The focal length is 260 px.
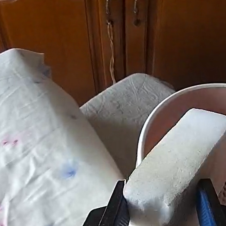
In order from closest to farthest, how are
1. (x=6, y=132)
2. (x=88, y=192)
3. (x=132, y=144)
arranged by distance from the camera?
(x=88, y=192) < (x=6, y=132) < (x=132, y=144)

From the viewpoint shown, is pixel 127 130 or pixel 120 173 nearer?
pixel 120 173

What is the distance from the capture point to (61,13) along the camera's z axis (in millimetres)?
645

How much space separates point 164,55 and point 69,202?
59.1 centimetres

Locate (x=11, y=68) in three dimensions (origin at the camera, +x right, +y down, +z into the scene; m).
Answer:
(-0.144, -0.062, 0.336)

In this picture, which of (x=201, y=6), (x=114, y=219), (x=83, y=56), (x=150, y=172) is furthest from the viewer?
(x=83, y=56)

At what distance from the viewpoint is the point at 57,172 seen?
0.23 m

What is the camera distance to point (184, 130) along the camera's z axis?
0.13 meters

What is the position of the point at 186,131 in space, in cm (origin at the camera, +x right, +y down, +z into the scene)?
(3.8, 0.9, 12.8)

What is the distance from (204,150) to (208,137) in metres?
0.01

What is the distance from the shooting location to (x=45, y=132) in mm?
257

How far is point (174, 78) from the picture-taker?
0.78m

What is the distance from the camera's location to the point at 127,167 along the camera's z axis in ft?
1.55

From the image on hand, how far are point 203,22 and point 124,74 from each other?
29.0 centimetres

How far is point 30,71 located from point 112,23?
0.38 meters

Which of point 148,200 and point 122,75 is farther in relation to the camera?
point 122,75

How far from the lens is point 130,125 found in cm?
53.7

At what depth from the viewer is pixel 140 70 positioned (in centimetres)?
77.2

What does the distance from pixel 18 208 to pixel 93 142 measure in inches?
3.96

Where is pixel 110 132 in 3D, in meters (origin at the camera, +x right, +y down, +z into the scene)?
(-0.005, 0.040, 0.528)

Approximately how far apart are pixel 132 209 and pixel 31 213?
13.8 centimetres

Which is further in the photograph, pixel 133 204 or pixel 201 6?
pixel 201 6

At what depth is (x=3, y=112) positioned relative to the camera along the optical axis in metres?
0.28
